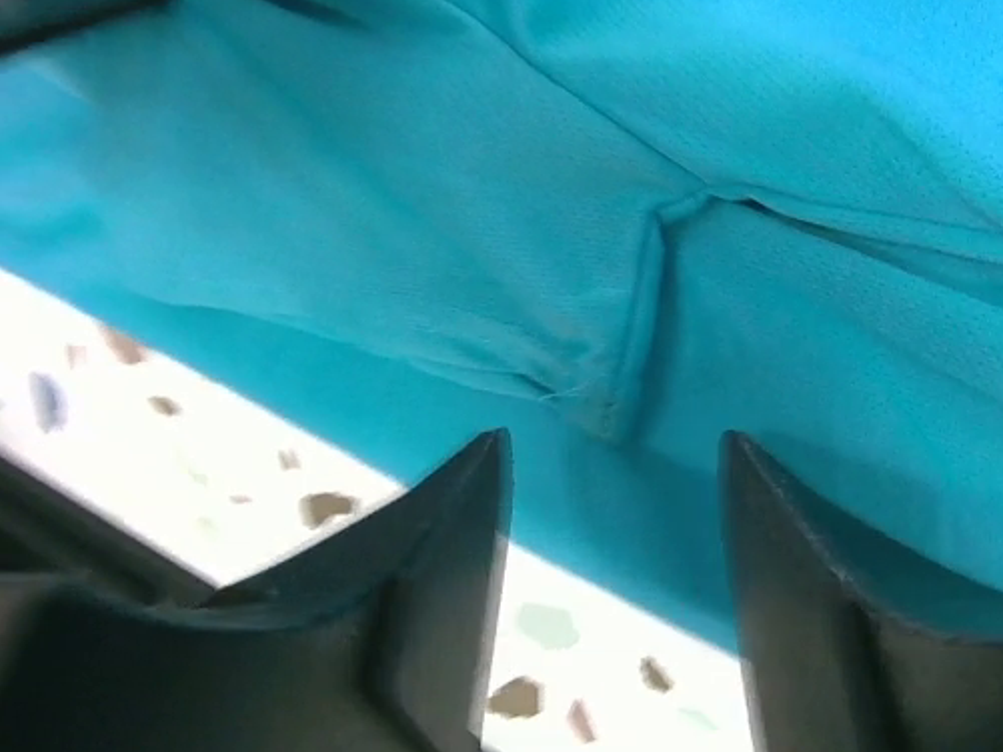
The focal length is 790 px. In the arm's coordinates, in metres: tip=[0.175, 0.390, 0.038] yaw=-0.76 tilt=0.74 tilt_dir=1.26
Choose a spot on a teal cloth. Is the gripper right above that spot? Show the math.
Teal cloth: pixel (625, 165)
Where the gripper would land: (641, 429)
Gap right in the picture: about -0.001 m
Gap up in the picture: about 0.054 m
Picture right, in the arm's axes = (cos(yaw), sin(yaw)) = (cos(-0.76), sin(-0.76)) = (0.725, -0.689)
Picture up, in the arm's axes = (-sin(yaw), cos(yaw)) = (0.689, 0.725)
Move = gap right * picture right + gap up * picture up = -0.001 * (0.725, -0.689) + 0.054 * (0.689, 0.725) = (0.036, 0.040) m
New position = tip + move = (0.175, 0.390) + (0.036, 0.040) = (0.211, 0.430) m
Length of the move = sqrt(0.036^2 + 0.040^2) = 0.054 m
Lined up (within 0.02 m)? 0.054 >= 0.02, so no
